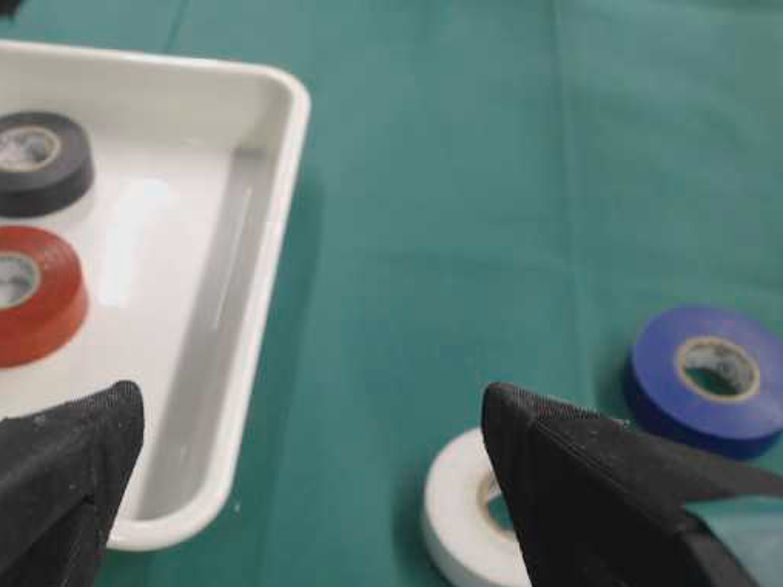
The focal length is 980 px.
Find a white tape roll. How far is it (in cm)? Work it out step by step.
Pixel: (478, 555)
Edges: (426, 547), (495, 523)
Size in pixels = √((495 - 426)² + (547 - 523)²) = 73 px
True size ≈ 2.7 cm
Distance = focal length · true size / size in pixels = 980 · 2.7 / 73 = 36.2 cm
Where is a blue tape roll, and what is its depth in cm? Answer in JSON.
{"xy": [688, 345], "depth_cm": 43.4}
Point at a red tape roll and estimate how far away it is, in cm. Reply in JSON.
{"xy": [2, 293], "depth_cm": 44.2}
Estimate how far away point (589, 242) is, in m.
0.499
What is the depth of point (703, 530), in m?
0.094
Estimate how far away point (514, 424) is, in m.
0.146
